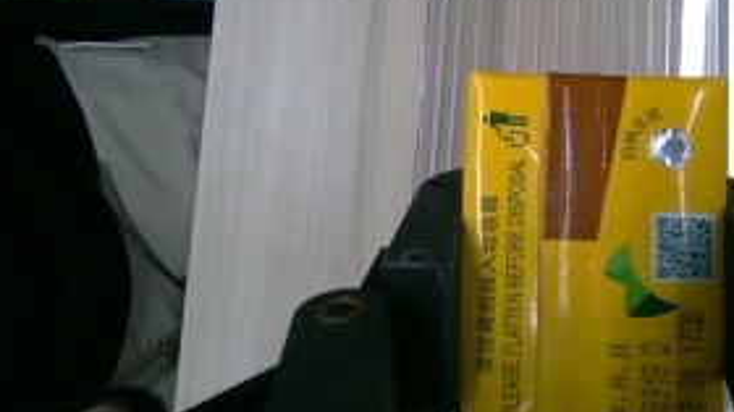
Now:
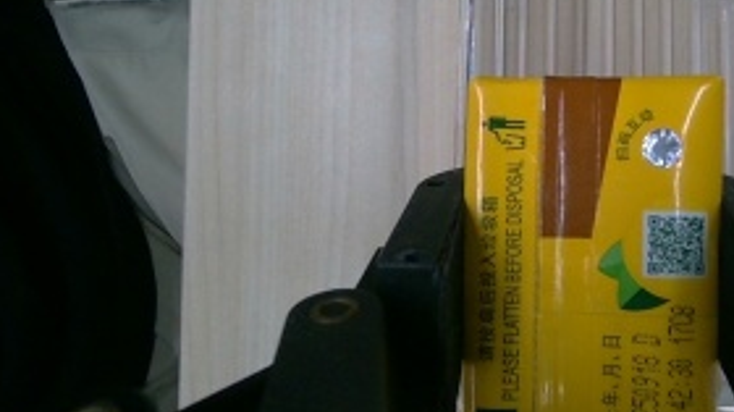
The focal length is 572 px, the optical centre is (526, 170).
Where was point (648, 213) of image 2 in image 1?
moved
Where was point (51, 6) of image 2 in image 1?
[54, 47]
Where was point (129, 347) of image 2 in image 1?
[107, 339]
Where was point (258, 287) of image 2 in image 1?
[247, 283]
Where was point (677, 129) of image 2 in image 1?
moved
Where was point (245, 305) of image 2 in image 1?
[236, 297]
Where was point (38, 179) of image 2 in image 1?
[43, 194]
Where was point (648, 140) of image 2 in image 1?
moved
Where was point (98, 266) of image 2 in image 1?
[88, 268]
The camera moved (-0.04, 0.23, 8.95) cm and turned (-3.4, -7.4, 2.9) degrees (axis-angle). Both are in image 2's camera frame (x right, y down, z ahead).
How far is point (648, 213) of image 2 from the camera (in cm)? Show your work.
Same point in image 1: it moved, so can't triangulate
Depth: about 7.3 cm
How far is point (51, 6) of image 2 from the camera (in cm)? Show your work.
Same point in image 1: (54, 47)
Lens distortion: small
Without the rotation = (54, 47) rotated by (3.4, 7.4, -2.9) degrees = (156, 44)
Shift in x = 156 - 51 = 105 px
Pixels from centre = 156 - 526 = -370 px
Depth = (focal length * move right - pixels from centre * move ahead) / shift = (572 * (-0.04) - (-370) * 8.95) / 105 = (-22.88 - (-3311.5)) / 105 = 3288.62 / 105 = 31.3 cm
